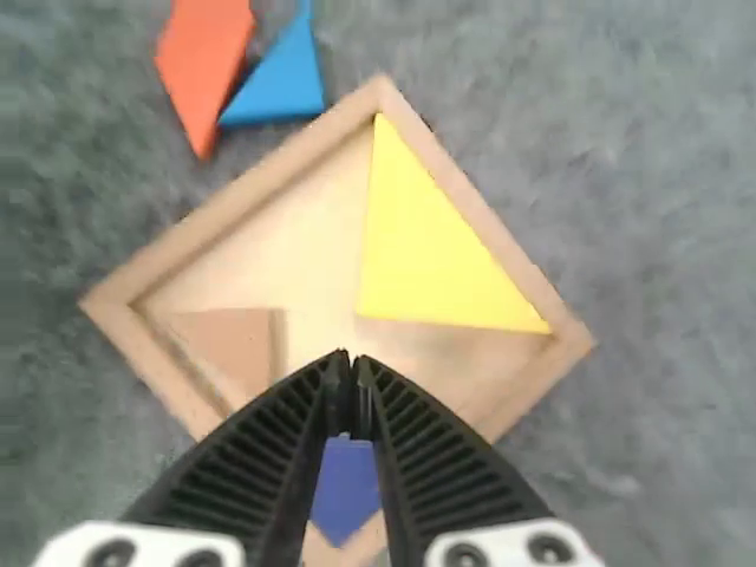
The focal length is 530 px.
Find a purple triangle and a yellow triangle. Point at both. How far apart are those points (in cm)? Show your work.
Purple triangle: pixel (343, 491), depth ≈ 18.2 cm
Yellow triangle: pixel (424, 248), depth ≈ 18.9 cm
Offset across the image ≈ 8.8 cm
Depth offset = 18.9 − 18.2 = 0.7 cm
Distance = √(offset across the image² + depth offset²) = √(8.8² + 0.7²) = 8.8 cm
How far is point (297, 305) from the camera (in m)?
0.188
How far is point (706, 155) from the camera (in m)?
0.227
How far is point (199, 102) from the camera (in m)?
0.179
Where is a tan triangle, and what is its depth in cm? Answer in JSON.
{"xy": [230, 336], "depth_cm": 18.3}
